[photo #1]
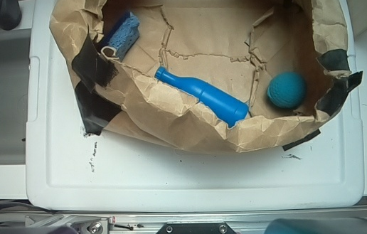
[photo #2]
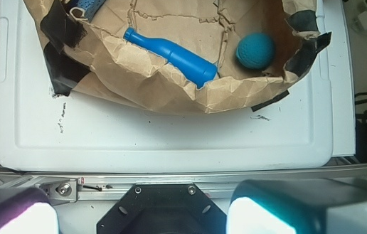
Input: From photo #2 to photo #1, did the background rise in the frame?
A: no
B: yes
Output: A: no
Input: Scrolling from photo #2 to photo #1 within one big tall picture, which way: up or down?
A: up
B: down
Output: A: up
